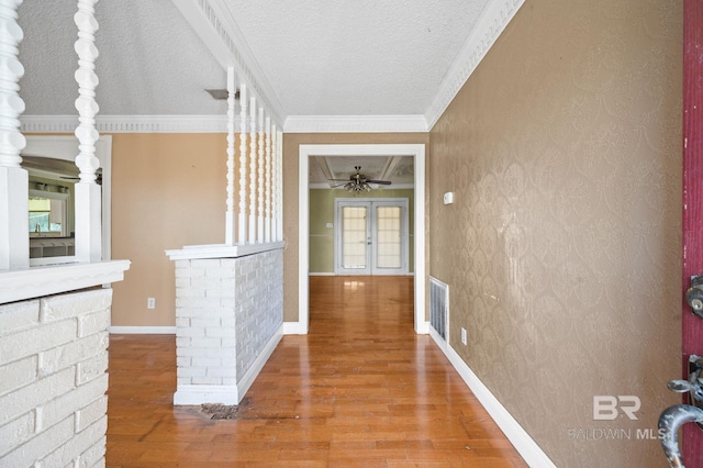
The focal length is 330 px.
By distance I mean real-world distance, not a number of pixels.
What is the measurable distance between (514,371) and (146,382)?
2598mm

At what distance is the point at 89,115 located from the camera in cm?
106

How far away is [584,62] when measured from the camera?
118 cm

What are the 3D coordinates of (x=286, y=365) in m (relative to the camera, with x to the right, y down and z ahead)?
(-0.57, 1.14, 2.85)

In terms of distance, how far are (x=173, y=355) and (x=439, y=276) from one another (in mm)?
2683

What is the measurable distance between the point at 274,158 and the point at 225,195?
74cm

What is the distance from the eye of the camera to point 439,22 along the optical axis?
2045 millimetres

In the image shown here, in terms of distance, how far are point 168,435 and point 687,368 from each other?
7.46 feet

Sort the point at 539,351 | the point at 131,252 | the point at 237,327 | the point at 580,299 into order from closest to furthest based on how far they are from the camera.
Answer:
the point at 580,299 < the point at 539,351 < the point at 237,327 < the point at 131,252

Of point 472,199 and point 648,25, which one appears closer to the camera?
point 648,25

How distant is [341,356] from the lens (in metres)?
3.04

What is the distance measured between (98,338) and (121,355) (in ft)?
8.47

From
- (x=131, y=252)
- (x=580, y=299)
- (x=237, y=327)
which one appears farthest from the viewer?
(x=131, y=252)

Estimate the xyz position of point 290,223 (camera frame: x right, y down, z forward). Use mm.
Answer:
(-712, -122, 3818)

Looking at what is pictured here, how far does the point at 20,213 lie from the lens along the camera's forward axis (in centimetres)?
82

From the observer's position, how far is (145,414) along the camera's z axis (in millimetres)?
2076

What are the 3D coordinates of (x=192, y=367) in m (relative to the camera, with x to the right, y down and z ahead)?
(-1.06, 0.89, 2.19)

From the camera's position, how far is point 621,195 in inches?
41.0

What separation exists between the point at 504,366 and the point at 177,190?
12.0 ft

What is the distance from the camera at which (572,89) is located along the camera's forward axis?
1.25 metres

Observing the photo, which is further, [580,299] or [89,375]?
[580,299]

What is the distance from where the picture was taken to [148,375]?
8.69 feet

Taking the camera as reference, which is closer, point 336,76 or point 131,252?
point 336,76
